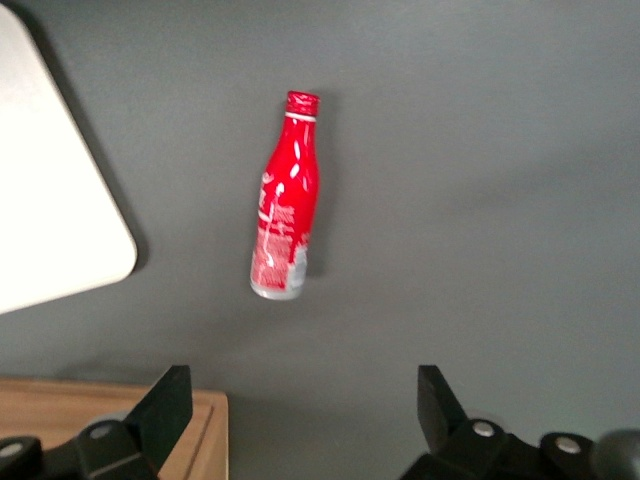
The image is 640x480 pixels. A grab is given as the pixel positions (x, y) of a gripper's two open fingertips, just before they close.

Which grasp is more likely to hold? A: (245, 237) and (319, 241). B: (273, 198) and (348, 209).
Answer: A

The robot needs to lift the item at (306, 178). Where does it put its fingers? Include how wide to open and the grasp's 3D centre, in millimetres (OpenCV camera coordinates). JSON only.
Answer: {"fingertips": [[251, 190], [327, 203]], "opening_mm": 72, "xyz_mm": [-33, -41, 361]}

